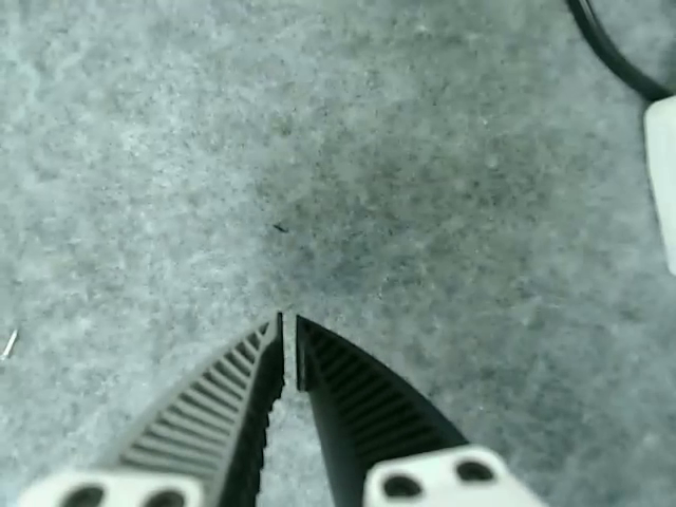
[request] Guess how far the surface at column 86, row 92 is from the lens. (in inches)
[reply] approx. 5.2 inches
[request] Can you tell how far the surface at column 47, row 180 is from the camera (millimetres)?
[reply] approx. 134 millimetres
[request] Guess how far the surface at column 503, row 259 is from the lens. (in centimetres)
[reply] approx. 13.5 centimetres
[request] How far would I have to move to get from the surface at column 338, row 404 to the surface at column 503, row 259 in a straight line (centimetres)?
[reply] approx. 6.9 centimetres
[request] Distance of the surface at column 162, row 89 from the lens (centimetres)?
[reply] approx. 13.0 centimetres
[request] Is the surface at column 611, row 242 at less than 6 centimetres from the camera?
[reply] no
